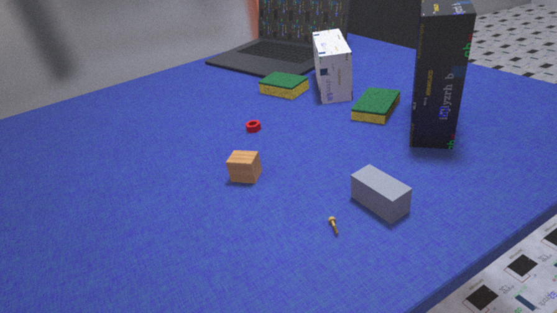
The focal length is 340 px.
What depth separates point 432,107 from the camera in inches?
19.04

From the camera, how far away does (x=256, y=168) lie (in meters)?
0.510

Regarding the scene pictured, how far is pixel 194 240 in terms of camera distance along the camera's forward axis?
43.2cm

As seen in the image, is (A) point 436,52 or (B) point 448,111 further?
(B) point 448,111

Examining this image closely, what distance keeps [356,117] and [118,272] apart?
0.448 metres

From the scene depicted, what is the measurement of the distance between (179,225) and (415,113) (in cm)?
37.3

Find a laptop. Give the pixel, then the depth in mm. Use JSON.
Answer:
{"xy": [285, 37], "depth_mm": 1055}

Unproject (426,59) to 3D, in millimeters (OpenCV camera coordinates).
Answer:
(197, -129, 449)

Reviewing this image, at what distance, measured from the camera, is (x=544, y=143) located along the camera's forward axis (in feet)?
1.613

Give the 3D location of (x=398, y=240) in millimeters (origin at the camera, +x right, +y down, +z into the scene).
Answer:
(137, 96, 388)

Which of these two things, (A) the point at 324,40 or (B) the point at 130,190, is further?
(A) the point at 324,40

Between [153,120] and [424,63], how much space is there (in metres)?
0.560

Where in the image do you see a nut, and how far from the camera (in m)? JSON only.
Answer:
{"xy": [253, 126], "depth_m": 0.631}

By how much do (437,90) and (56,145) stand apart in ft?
2.404

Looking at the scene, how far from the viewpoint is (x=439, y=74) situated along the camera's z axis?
45.5cm

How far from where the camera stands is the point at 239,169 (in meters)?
0.502

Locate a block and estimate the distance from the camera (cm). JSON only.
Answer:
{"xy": [244, 166], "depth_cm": 49.6}

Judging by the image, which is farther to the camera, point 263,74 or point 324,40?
point 263,74

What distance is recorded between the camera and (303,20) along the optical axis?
0.990 metres

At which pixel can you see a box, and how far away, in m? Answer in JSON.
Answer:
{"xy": [332, 66], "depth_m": 0.650}

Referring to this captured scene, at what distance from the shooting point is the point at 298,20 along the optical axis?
100.4 centimetres
